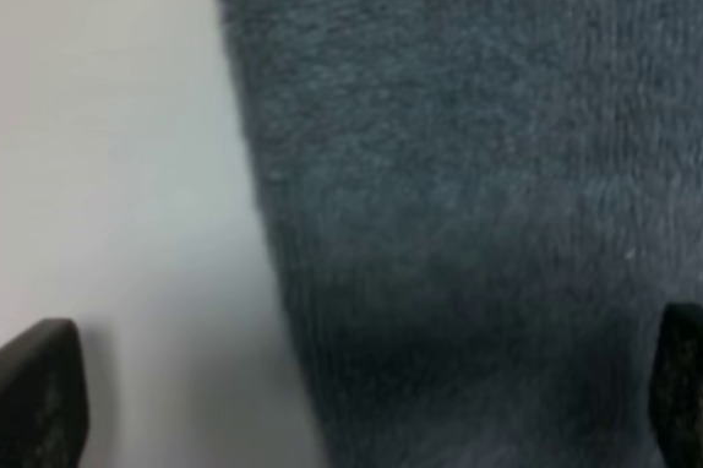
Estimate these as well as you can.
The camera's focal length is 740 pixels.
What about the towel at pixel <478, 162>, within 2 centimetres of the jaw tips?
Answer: no
